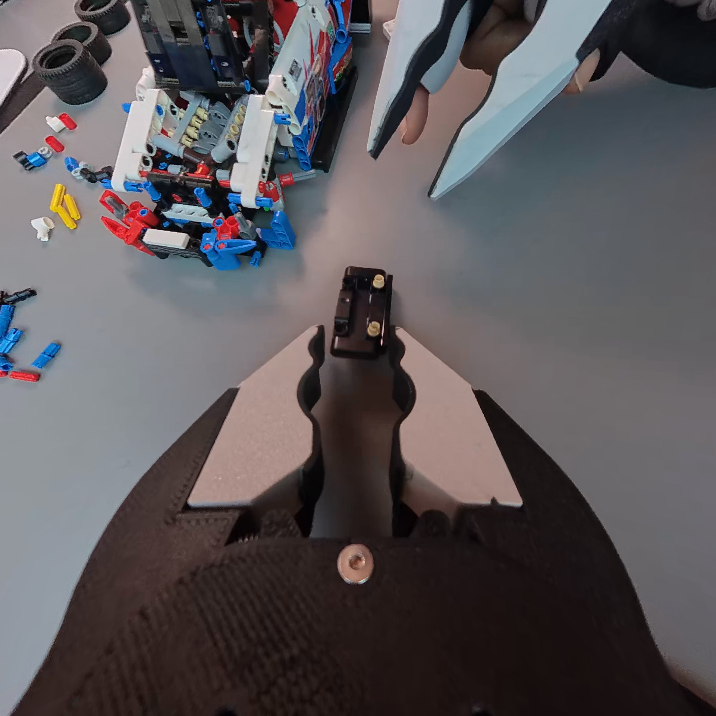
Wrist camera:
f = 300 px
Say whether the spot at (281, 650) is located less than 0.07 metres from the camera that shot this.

Yes.

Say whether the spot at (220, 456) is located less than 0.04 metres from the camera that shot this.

No.

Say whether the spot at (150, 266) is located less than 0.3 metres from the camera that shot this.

Yes.

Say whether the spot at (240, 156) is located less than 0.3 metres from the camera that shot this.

Yes.

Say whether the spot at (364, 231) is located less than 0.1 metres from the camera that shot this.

No.

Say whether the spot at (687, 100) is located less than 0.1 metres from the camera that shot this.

No.

